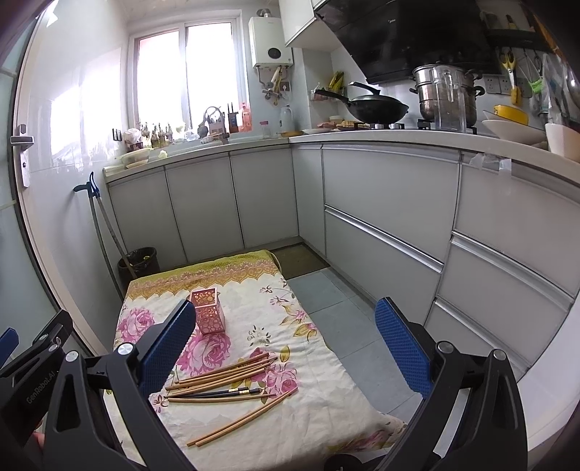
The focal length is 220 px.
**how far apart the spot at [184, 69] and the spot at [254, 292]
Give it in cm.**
204.4

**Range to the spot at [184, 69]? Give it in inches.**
56.3

